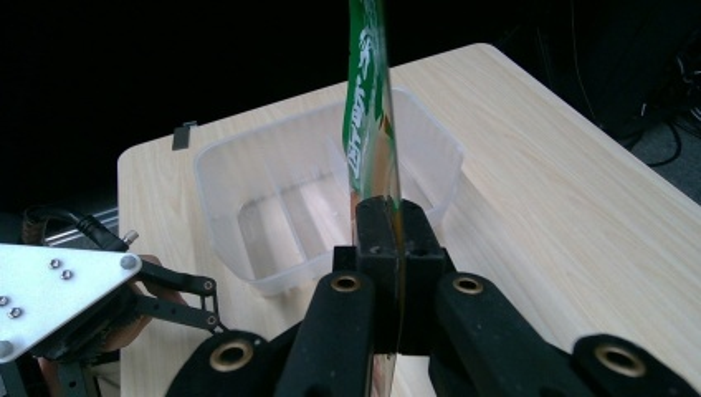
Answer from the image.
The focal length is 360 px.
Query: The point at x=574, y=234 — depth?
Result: 376 millimeters
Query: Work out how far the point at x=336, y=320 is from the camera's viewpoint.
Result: 60 millimeters
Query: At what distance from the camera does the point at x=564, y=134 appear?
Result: 465 millimeters
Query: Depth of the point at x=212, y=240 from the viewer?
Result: 295 millimeters
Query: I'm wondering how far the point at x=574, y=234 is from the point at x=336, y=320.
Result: 396 millimeters
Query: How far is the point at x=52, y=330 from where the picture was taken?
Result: 161 millimeters
